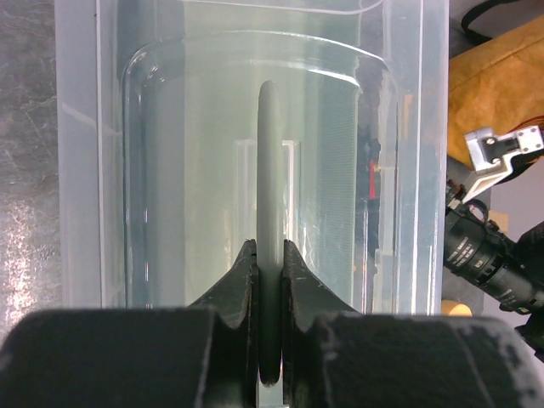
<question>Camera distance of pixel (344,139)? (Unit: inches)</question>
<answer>Approx. 10.8 in.</answer>
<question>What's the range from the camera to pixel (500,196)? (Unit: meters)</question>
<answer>Approx. 0.809 m.</answer>
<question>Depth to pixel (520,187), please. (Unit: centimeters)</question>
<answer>Approx. 77.5 cm.</answer>
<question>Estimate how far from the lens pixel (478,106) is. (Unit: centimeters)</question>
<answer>Approx. 56.6 cm.</answer>
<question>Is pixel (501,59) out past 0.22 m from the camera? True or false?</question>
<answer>True.</answer>
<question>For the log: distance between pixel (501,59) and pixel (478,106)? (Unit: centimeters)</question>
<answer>Approx. 7.8 cm.</answer>
